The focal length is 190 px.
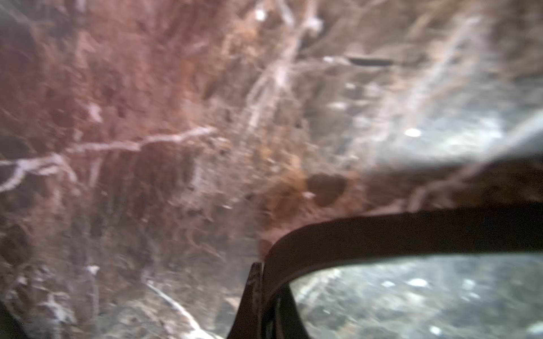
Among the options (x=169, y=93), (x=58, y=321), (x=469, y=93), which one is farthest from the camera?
(x=58, y=321)

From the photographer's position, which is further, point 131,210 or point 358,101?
point 131,210

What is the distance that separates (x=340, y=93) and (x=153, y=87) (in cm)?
8.3

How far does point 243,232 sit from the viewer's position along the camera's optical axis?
0.331 feet

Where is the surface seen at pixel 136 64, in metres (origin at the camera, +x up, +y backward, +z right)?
(0.043, -0.087, -0.060)

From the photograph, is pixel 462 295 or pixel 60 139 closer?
pixel 462 295

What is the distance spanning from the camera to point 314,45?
0.072 meters

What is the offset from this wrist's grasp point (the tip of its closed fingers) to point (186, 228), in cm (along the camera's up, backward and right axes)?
(1.7, -1.2, -4.5)

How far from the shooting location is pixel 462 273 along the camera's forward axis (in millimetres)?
80

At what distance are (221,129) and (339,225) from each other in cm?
6.8

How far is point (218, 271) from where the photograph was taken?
111mm

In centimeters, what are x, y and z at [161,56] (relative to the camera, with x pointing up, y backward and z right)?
(4.5, -8.4, -4.7)

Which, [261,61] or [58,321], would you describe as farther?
[58,321]

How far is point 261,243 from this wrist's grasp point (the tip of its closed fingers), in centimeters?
1.4

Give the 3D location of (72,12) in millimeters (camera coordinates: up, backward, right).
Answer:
(65, -86, -88)

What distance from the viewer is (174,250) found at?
0.372ft

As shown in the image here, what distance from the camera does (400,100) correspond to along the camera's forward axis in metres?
0.072

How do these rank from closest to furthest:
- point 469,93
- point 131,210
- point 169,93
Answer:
point 469,93 → point 169,93 → point 131,210

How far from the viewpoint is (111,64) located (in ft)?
0.294

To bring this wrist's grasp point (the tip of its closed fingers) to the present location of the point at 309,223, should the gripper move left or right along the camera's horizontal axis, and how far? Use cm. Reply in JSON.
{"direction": "right", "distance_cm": 2.0}

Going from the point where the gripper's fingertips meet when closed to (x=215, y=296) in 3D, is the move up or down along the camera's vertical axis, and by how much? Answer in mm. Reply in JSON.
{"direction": "down", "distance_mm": 25}

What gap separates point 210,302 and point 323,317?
68mm

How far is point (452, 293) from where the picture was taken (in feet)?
0.274

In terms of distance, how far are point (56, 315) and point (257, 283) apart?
0.654ft

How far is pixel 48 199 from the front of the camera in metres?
0.122

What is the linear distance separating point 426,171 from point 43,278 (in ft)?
0.844
